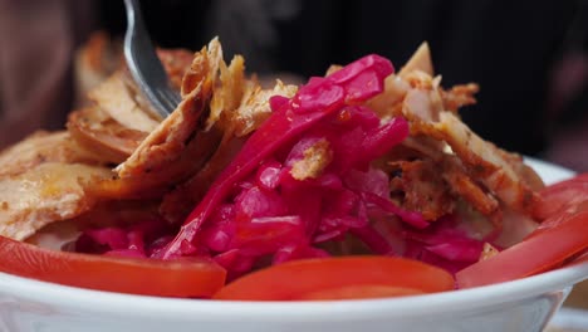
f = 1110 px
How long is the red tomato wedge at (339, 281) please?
6.2 centimeters
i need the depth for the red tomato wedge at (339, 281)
28.7 centimeters
